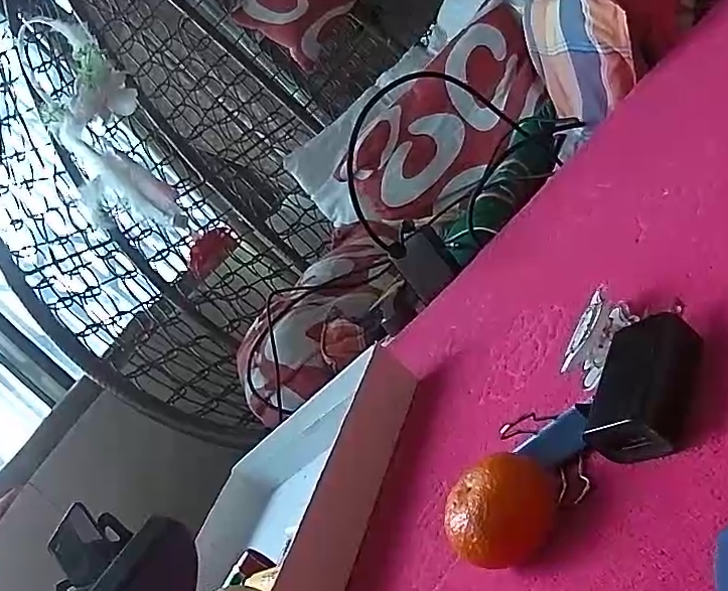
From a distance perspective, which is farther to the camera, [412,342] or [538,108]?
[538,108]

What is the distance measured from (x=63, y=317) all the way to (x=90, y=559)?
1.182ft

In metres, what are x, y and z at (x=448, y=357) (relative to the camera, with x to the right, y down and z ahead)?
(0.056, 0.041, 0.407)

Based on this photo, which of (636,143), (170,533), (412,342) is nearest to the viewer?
(170,533)

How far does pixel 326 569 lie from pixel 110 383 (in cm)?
54.2

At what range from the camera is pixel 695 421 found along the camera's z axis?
0.542 ft

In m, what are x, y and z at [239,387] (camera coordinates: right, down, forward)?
(-0.169, 0.120, 0.817)

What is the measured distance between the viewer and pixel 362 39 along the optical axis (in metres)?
1.108

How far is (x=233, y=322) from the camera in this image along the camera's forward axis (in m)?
0.939

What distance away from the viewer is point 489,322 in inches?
15.08

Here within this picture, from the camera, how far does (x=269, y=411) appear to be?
0.676 m

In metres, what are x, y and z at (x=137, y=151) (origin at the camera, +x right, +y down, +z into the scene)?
(-0.413, -0.260, 1.051)

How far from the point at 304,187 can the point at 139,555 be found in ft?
3.391

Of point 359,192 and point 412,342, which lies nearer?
point 412,342

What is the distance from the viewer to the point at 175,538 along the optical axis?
100 mm

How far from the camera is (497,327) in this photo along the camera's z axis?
1.199ft

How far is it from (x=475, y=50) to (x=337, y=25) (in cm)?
31.0

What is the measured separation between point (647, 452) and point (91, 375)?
730 millimetres

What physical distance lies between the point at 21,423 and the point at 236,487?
0.665 metres

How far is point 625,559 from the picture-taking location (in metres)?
0.154

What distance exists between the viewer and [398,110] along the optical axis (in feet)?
3.104

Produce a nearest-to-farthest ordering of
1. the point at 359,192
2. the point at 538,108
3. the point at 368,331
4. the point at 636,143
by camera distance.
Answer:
the point at 636,143 < the point at 368,331 < the point at 538,108 < the point at 359,192

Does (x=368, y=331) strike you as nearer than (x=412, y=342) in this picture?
No
